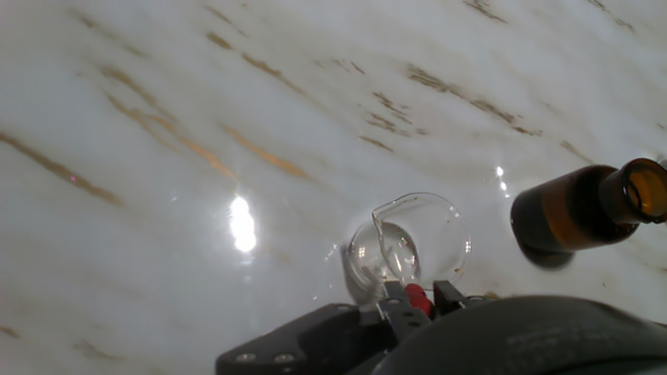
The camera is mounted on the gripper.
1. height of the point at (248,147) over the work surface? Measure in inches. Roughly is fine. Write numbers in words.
zero inches
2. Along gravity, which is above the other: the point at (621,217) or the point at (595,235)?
the point at (621,217)
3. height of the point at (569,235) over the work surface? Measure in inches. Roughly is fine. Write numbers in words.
two inches
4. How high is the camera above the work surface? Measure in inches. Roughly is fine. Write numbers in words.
thirteen inches
